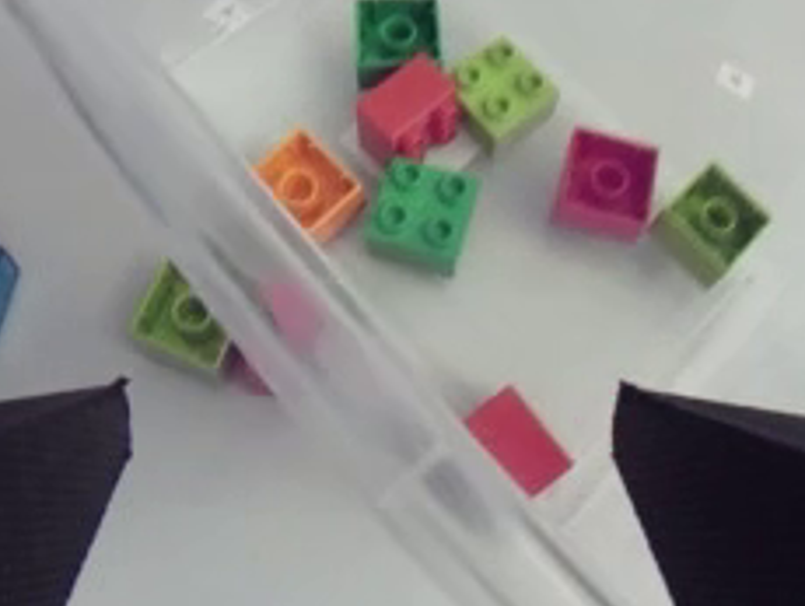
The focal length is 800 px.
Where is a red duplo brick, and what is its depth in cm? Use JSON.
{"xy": [407, 106], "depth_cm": 27.5}
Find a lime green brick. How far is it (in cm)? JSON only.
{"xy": [509, 99], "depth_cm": 29.3}
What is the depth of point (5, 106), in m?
0.302
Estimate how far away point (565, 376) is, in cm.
26.9
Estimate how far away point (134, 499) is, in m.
0.236
